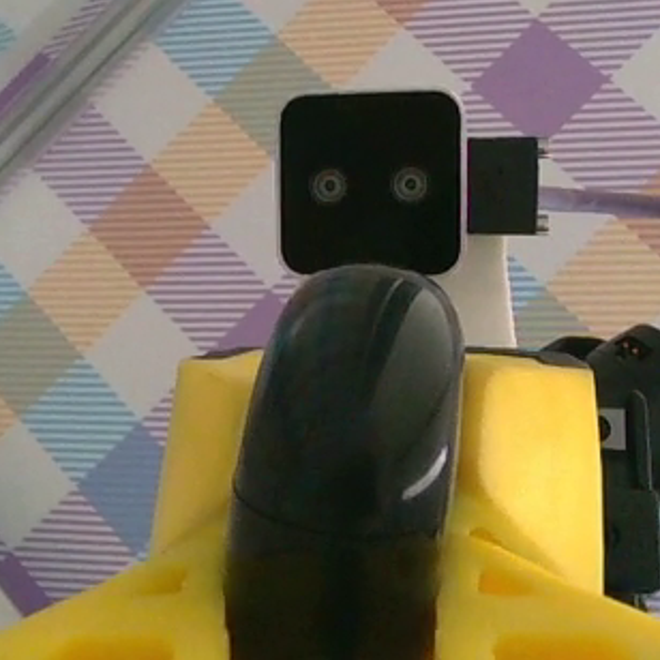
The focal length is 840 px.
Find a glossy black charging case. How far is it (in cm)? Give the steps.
Pixel: (343, 485)
Opposite edges: (235, 483), (447, 515)
Span in pixels = √((447 - 235)² + (515 - 483)²) = 214 px
Real span ≈ 1.9 cm
Depth = focal length × real span / span in pixels = 840 × 1.9 / 214 = 7.5 cm
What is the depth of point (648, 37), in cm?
75.8
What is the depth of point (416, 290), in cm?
8.3
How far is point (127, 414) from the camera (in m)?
0.801
